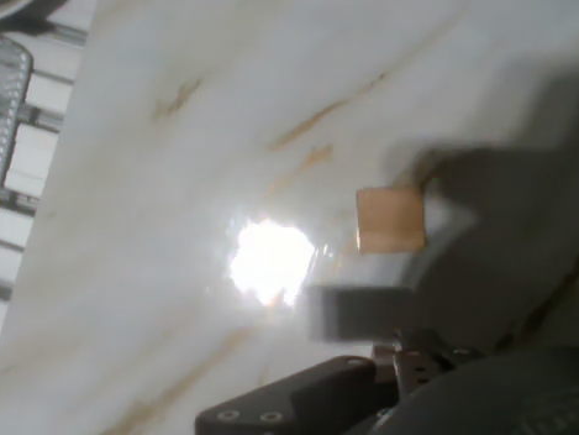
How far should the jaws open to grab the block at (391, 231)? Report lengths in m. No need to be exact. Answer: About 0.03 m.
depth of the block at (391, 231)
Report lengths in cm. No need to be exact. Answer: It's about 26 cm away.
